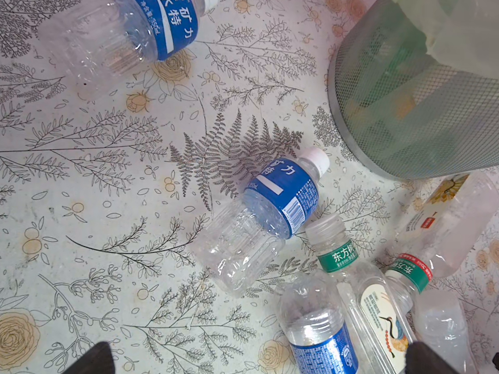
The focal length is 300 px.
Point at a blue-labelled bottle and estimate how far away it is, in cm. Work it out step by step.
Location: (312, 321)
Opposite edges: (298, 369), (355, 350)
Size in the image = sqrt((355 - 298)^2 + (369 - 350)^2) = 60 px
True size ≈ 5.5 cm
Depth = focal length * true size / size in the image = 300 * 5.5 / 60 = 27.5 cm
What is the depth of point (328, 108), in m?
0.386
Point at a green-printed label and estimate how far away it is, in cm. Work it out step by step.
Location: (338, 258)
Opposite edges: (321, 266), (355, 249)
Size in the image = sqrt((355 - 321)^2 + (266 - 249)^2) = 38 px
True size ≈ 3.9 cm
Depth = focal length * true size / size in the image = 300 * 3.9 / 38 = 30.8 cm
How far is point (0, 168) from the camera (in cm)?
24.3
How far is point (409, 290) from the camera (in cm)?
32.8
